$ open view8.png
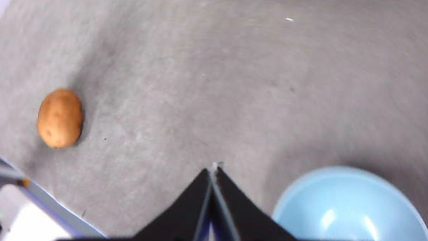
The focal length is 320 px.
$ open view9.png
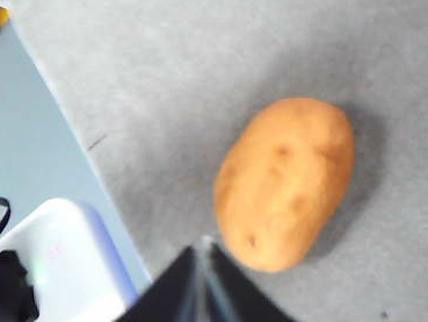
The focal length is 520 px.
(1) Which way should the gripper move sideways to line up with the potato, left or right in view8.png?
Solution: left
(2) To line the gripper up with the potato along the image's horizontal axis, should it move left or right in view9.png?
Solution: right
